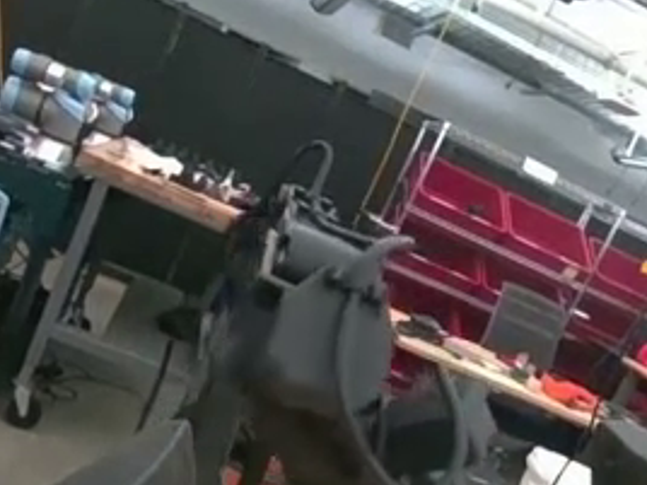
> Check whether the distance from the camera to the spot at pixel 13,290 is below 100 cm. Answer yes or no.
no
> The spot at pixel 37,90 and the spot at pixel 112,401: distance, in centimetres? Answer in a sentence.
The straight-line distance between the spot at pixel 37,90 and the spot at pixel 112,401 is 129.9 cm.
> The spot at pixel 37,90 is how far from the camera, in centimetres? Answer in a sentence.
The z-distance from the camera to the spot at pixel 37,90 is 252.8 cm.
